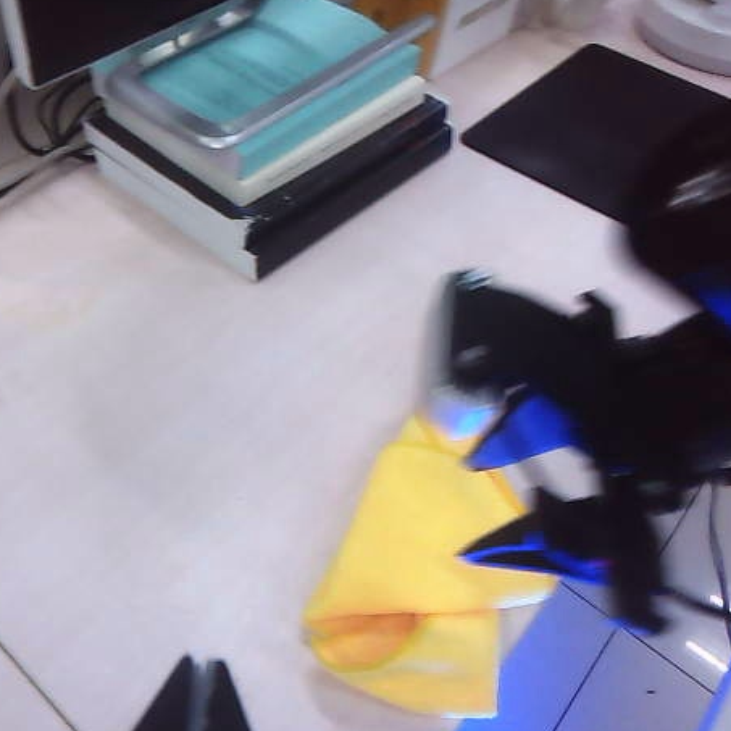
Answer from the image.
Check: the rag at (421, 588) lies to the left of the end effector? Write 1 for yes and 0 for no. 0
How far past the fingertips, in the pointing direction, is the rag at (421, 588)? 9.7 inches
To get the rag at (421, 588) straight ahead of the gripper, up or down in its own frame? down
